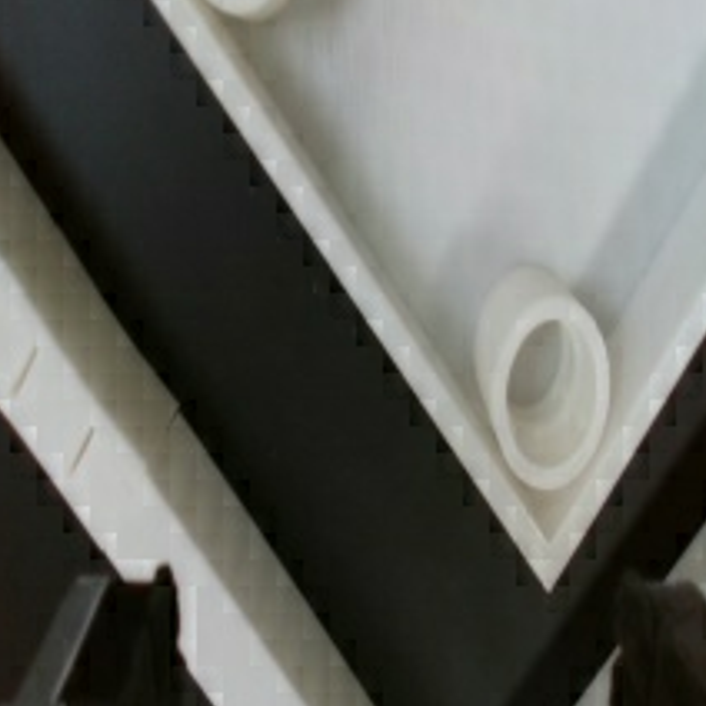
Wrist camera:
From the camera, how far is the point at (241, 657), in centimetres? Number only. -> 16.7
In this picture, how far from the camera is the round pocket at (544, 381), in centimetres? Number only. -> 17.5
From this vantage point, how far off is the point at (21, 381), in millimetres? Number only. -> 155
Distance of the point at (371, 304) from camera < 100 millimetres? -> no
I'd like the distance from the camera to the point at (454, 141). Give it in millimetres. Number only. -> 165
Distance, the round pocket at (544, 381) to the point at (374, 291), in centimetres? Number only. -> 6.7
